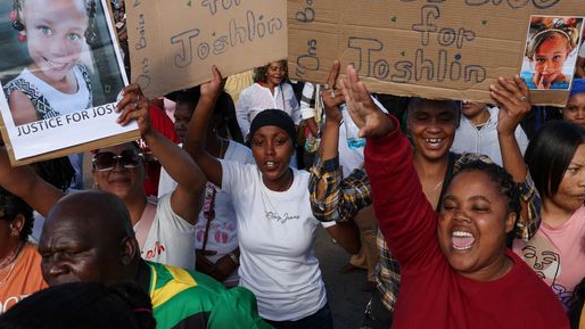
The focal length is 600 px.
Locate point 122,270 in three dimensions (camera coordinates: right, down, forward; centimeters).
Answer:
(-53, 33, 192)

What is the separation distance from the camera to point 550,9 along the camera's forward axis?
2.00 meters

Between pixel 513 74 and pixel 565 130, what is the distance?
0.70 metres

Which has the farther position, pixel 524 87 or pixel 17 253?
pixel 17 253

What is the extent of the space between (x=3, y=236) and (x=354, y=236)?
1.45 m

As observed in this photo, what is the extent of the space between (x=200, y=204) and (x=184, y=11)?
0.80 metres

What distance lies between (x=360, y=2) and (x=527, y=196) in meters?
0.96

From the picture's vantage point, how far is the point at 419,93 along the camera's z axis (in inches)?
86.2

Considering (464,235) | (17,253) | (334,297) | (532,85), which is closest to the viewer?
(464,235)

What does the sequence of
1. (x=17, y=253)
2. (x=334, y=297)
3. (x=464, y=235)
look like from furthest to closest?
(x=334, y=297) → (x=17, y=253) → (x=464, y=235)

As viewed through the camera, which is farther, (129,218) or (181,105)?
(181,105)

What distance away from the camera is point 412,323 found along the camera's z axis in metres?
1.80

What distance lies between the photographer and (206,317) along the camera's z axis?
1869mm

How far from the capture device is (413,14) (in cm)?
210

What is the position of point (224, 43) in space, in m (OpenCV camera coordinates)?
(-0.27, -0.49, 2.46)

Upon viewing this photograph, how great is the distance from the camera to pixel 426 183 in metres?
2.48

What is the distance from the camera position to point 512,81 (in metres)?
2.10

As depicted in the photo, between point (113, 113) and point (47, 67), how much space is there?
29 centimetres

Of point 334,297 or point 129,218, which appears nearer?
point 129,218

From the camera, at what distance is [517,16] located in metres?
2.02

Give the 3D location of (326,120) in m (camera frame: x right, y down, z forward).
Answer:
(0.13, -0.17, 2.35)

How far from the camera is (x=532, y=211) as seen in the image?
224cm

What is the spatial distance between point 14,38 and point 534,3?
6.25ft
